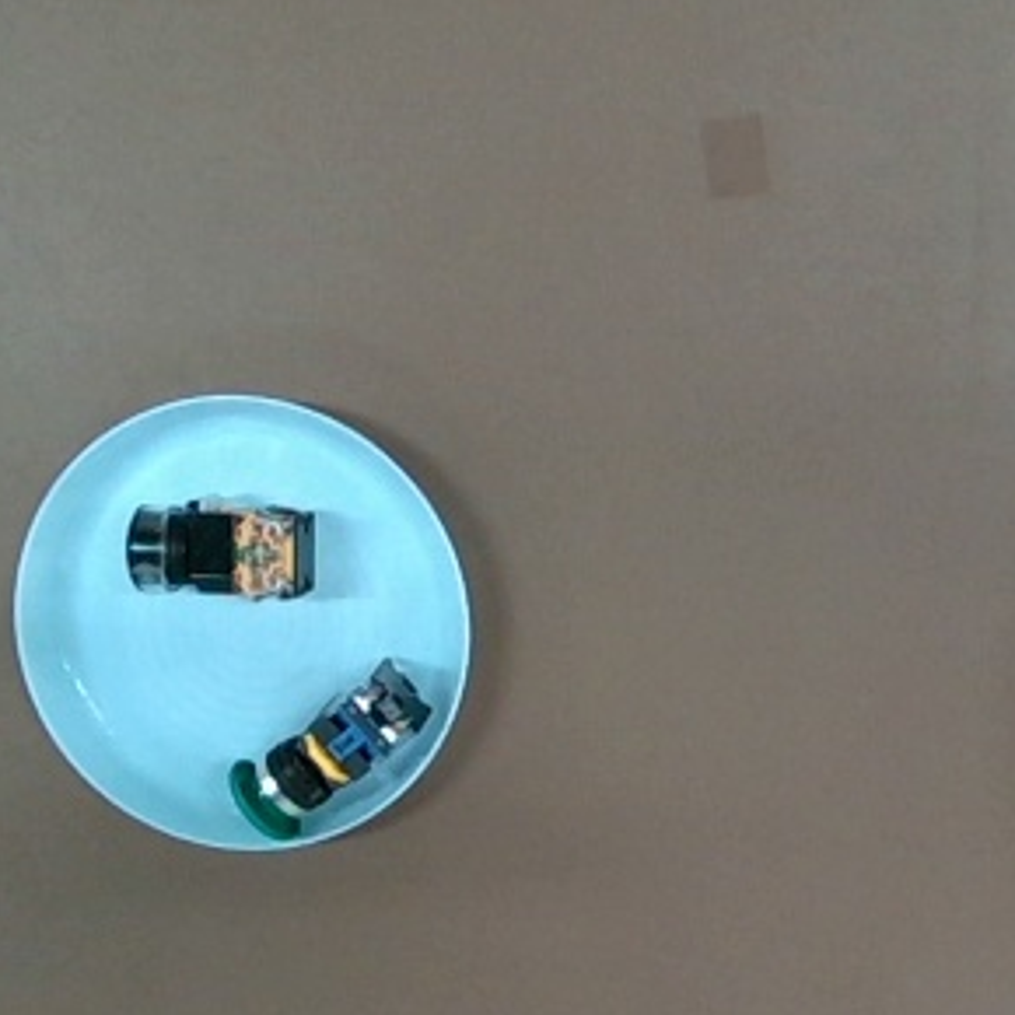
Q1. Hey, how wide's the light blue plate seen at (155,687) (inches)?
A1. ~7.4 inches

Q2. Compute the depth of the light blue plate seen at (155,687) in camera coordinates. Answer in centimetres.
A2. ~56.3 centimetres

